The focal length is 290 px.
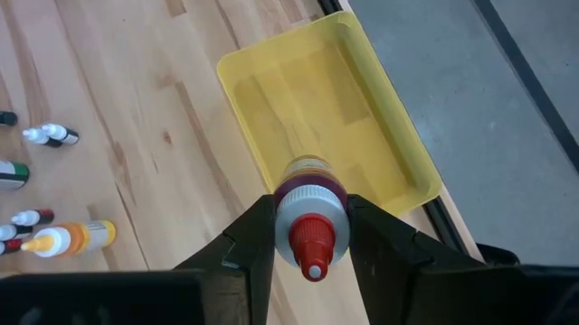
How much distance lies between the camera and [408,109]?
4.326 feet

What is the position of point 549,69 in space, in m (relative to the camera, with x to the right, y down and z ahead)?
(1.256, -0.438, 1.393)

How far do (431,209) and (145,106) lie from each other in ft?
1.340

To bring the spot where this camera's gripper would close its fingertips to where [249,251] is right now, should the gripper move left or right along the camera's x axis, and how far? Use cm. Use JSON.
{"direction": "left", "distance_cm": 1.9}

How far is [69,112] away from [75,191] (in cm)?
10.9

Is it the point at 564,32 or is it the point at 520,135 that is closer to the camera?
the point at 520,135

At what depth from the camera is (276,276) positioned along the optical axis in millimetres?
376

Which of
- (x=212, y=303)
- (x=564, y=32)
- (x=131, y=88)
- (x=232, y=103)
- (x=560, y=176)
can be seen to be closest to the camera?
(x=212, y=303)

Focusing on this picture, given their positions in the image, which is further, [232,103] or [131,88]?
[131,88]

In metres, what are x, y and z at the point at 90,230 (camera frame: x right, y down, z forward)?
(-0.218, 0.078, 0.322)

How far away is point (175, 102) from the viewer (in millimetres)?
405

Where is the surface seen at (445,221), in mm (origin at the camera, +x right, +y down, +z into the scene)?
(206, 80, 381)

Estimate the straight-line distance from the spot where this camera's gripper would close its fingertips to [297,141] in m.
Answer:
0.299

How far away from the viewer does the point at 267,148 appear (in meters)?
0.401

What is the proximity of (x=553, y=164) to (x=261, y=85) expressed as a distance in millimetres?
1535

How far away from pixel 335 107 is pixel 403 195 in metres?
0.152

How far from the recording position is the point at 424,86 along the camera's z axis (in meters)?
1.341

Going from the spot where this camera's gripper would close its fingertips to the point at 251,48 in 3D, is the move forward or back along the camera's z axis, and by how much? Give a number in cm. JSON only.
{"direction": "forward", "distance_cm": 24.4}

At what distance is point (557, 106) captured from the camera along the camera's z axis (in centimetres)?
136.2

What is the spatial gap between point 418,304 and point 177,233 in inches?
14.30

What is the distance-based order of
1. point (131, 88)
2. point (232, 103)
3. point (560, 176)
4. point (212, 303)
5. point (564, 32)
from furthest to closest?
point (564, 32) > point (560, 176) > point (131, 88) > point (232, 103) > point (212, 303)

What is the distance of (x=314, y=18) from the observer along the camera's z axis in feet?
1.423

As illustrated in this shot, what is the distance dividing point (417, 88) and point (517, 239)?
0.785 meters

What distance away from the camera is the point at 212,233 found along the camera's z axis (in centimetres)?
38.0

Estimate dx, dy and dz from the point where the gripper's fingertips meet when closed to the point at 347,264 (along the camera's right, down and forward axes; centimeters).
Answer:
(6.8, 11.8, 27.3)

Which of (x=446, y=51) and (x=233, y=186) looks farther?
(x=446, y=51)

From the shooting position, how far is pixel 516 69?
1.383 metres
